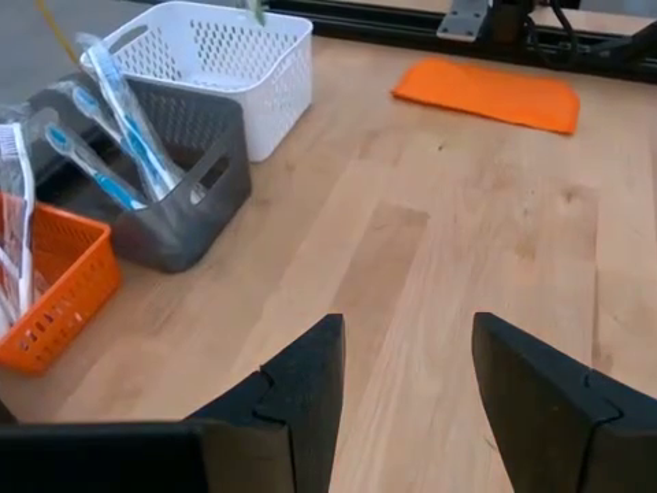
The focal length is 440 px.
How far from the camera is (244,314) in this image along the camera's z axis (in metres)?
0.34

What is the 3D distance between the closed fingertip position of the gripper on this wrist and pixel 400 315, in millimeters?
220

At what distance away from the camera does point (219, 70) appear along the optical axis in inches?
21.52

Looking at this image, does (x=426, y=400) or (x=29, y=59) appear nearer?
(x=426, y=400)

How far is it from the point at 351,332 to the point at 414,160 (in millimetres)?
197

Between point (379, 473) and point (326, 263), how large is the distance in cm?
16.2

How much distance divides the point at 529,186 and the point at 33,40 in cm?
315.3

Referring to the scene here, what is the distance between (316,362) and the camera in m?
0.08

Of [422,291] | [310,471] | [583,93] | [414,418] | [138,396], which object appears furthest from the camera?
[583,93]

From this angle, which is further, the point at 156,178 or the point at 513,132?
the point at 513,132

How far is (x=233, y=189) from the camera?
0.39 m

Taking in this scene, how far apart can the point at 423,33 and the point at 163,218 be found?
42.4 cm

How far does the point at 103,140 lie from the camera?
18.53 inches

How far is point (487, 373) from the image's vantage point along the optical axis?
9.1 centimetres

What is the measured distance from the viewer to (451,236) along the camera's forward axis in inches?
14.48

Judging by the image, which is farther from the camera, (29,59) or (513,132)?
(29,59)

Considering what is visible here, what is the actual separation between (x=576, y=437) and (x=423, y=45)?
590mm

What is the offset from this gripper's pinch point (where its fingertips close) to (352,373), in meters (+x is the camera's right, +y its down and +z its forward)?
(-0.003, 0.066, 0.191)

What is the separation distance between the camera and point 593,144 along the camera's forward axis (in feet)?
1.40

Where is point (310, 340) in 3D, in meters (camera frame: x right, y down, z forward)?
(-0.004, 0.019, 0.089)

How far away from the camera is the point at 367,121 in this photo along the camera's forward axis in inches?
18.95

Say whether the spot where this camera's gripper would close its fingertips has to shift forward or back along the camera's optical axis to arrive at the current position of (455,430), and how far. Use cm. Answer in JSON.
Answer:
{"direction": "forward", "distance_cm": 15.9}

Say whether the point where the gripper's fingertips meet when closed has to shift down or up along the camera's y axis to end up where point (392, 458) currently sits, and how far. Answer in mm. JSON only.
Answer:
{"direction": "down", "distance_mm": 107}

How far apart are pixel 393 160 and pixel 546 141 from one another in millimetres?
160

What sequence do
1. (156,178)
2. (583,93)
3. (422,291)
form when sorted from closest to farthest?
1. (422,291)
2. (156,178)
3. (583,93)

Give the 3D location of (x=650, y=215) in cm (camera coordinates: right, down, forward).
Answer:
(28.0, -2.7, 36.1)

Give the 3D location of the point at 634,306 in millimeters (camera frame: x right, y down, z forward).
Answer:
(226, 44, 308)
